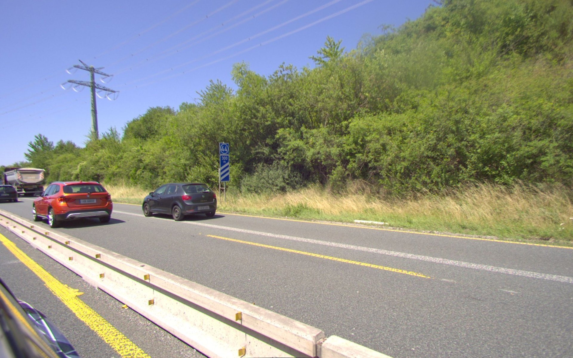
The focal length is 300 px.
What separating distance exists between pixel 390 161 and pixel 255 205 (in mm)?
7777

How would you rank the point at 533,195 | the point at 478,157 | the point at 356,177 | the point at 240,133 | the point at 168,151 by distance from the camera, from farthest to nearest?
the point at 168,151, the point at 240,133, the point at 356,177, the point at 478,157, the point at 533,195

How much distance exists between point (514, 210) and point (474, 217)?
1675 mm

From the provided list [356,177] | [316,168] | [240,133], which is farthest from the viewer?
[240,133]

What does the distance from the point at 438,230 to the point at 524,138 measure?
4.35 m

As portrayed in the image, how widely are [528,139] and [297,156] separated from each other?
9.39m

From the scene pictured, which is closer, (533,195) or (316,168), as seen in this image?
(533,195)

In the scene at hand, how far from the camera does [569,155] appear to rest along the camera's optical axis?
28.1 feet

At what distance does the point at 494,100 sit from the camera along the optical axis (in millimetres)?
11417

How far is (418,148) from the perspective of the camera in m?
11.7

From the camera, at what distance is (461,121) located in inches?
435

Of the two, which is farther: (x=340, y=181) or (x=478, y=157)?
(x=340, y=181)

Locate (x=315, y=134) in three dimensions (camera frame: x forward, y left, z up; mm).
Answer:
(15136, -1725, 2131)

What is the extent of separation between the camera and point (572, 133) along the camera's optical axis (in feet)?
29.3

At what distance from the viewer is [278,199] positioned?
620 inches

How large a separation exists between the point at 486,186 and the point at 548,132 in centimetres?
324

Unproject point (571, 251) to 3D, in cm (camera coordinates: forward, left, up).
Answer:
(579, -562, -138)

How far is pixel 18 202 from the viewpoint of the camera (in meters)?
23.1

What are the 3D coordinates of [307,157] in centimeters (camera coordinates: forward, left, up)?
(1625, -138, 107)

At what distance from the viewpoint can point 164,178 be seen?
24751 millimetres

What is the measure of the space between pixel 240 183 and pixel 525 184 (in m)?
14.3

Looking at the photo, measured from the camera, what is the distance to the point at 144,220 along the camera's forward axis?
12.1 metres

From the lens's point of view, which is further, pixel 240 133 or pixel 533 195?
pixel 240 133
